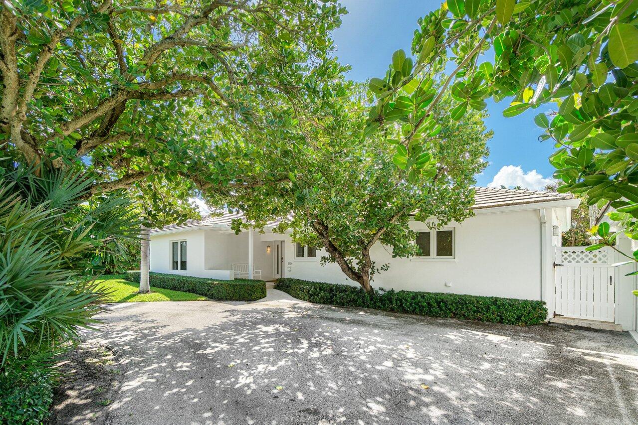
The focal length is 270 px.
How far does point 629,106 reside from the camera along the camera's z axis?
3.72 feet

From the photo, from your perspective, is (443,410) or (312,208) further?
(312,208)

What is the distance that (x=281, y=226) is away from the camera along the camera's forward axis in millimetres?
8469

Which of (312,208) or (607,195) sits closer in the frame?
(607,195)

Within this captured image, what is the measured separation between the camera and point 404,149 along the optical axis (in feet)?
4.47

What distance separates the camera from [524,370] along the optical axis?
4.68 m

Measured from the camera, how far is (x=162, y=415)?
3.36 m

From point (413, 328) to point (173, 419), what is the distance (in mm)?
5835

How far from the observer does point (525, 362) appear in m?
4.99

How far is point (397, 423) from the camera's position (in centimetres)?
321

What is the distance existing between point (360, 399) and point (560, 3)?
4.29 metres

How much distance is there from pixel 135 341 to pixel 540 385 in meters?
7.75

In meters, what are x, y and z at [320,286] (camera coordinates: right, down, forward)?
(0.06, 3.10, 11.56)

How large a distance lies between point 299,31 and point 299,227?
4615mm

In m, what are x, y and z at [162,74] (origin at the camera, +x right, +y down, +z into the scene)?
(-2.48, -2.18, 4.36)

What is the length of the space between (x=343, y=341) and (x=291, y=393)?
8.00ft

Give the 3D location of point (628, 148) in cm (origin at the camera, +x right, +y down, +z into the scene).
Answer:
(120, -25, 106)

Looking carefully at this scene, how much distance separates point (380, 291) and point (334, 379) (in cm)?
711

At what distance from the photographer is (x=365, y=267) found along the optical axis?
9.87 meters

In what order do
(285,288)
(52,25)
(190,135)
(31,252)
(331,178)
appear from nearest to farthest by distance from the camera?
(31,252), (52,25), (331,178), (190,135), (285,288)

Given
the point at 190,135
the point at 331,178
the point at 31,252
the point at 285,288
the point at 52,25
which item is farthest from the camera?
the point at 285,288

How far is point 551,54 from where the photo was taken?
1150 mm

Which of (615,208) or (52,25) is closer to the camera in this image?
(615,208)
